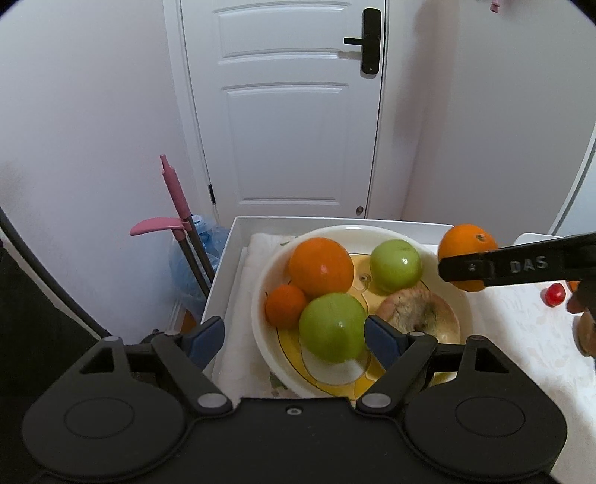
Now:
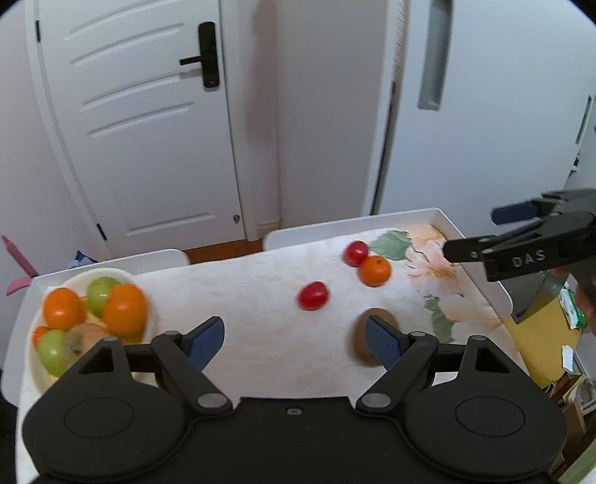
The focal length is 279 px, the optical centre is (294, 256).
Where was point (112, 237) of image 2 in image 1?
[221, 201]
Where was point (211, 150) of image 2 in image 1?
[354, 137]
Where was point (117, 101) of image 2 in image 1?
[265, 62]
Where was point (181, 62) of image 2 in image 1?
[344, 41]
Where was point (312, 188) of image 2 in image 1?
[473, 199]
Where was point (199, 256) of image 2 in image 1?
hidden
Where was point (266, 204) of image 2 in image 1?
[391, 203]
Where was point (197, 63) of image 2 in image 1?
[358, 46]
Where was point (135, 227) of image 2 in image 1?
[251, 198]
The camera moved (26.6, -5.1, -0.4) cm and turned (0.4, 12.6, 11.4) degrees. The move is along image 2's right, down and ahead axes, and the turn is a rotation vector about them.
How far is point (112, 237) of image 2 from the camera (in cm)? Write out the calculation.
Match in image 1: (221, 201)
Lens distortion: too large to triangulate
Depth ≈ 123.7 cm
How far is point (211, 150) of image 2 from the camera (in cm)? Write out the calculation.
Match in image 1: (354, 137)
Lens distortion: too large to triangulate
Depth ≈ 109.3 cm
